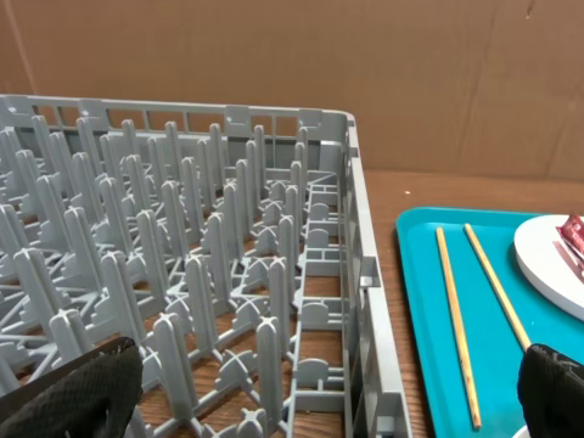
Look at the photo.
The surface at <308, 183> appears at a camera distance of 516 mm.
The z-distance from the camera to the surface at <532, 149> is 560 mm.
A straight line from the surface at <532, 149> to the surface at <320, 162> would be 323 mm long.
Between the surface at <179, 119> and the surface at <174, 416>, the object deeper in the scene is the surface at <179, 119>.
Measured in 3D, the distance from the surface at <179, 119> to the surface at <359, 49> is 259 mm.
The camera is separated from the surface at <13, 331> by 308 mm.
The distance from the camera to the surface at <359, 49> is 527 mm.
